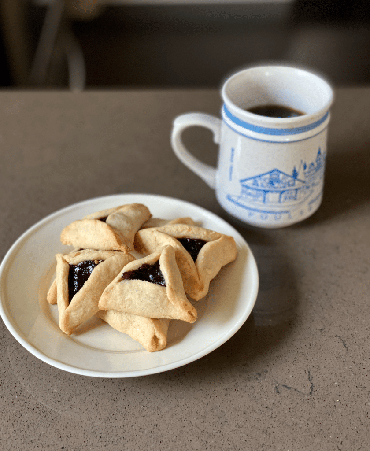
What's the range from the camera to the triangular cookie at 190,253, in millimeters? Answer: It's about 467 mm away.
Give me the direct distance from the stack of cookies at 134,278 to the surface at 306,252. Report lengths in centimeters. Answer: It comes to 15.3 cm.
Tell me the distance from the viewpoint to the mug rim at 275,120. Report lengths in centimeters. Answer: About 46.9 cm.
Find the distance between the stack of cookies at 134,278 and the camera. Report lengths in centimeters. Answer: 43.6 cm from the camera.
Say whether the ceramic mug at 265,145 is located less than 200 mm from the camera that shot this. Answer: No
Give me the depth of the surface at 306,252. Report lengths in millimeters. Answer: I'd estimate 522 mm.
